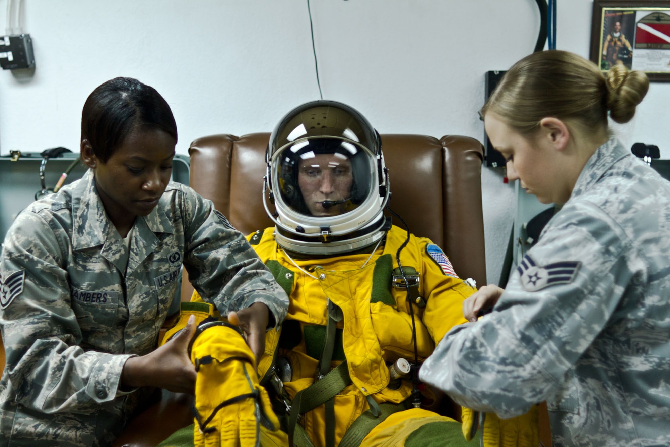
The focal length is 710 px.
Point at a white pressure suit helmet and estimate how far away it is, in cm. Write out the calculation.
Position in the image: (326, 180)
Edge pixels: (319, 101), (331, 254)
Size in the image = √((331 − 319)² + (254 − 101)²) = 153 px
Actual size ≈ 36.4 cm
Distance from the camera = focal length × actual size ÷ size in the image = 710 × 36.4 ÷ 153 = 168.9 cm
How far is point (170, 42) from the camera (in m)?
2.292
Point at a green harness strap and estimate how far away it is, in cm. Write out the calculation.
Position in the image: (368, 423)
Edge pixels: (339, 444), (403, 402)
Size in the image = √((403 − 339)² + (444 − 402)²) = 77 px
Actual size ≈ 15.9 cm
Distance from the camera = focal length × actual size ÷ size in the image = 710 × 15.9 ÷ 77 = 146.6 cm
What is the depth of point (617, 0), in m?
2.162
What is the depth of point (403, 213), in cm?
187.0
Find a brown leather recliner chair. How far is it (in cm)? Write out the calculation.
Position in the image: (412, 190)
Edge pixels: (118, 439), (482, 150)
Size in the image = √((482 − 118)² + (439 − 150)²) = 465 px
Actual size ≈ 123.4 cm
Distance from the camera = focal length × actual size ÷ size in the image = 710 × 123.4 ÷ 465 = 188.4 cm
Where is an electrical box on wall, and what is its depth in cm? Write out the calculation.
Position in the image: (487, 146)
Edge pixels: (491, 70), (493, 167)
Size in the image = √((493 − 491)² + (167 − 70)²) = 97 px
Actual size ≈ 30.7 cm
Distance from the camera = focal length × actual size ÷ size in the image = 710 × 30.7 ÷ 97 = 224.7 cm
